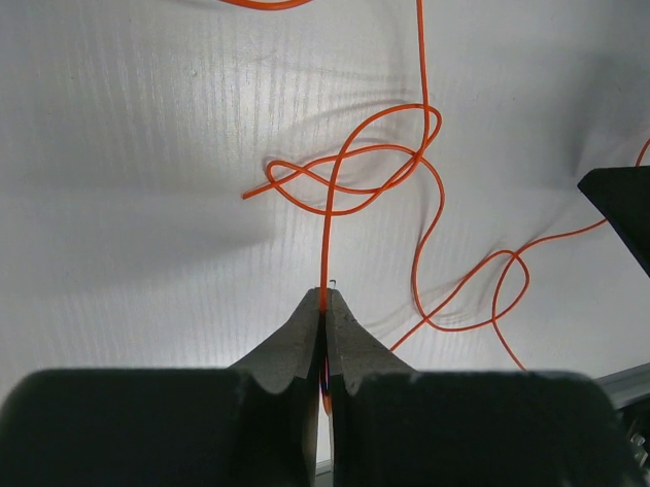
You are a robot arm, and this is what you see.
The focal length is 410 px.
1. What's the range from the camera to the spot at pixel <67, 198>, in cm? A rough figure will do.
14 cm
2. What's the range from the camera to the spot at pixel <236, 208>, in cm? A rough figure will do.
16 cm
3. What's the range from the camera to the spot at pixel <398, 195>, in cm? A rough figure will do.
19 cm
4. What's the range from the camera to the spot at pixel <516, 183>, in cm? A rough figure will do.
22 cm
